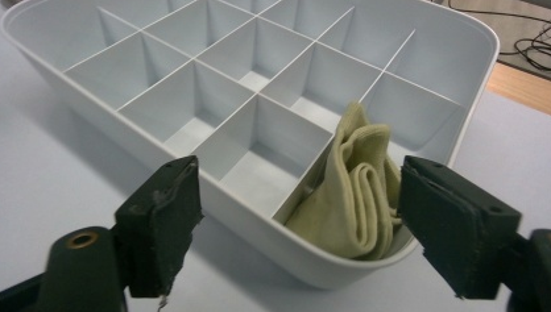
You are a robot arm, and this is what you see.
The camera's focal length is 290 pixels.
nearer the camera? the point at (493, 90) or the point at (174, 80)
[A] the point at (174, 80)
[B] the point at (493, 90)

A

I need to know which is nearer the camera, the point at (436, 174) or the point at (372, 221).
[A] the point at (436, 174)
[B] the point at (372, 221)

A

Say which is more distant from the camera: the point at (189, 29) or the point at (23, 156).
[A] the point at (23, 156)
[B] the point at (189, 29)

B

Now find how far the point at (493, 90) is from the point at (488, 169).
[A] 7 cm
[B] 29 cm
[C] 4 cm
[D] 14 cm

D

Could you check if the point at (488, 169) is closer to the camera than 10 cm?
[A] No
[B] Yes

A

